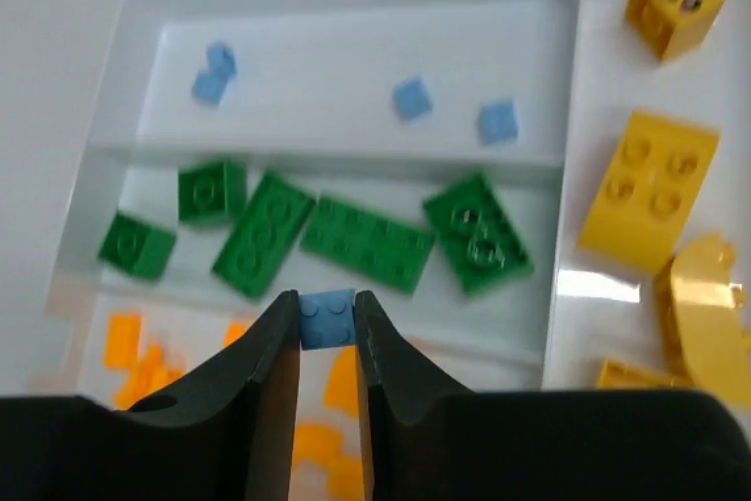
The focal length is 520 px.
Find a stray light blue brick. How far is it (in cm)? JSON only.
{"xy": [497, 122], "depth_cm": 24.6}
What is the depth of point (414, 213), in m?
0.26
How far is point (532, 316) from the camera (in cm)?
23.2
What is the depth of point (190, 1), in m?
0.32
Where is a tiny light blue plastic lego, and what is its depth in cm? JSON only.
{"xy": [328, 326], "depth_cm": 14.1}
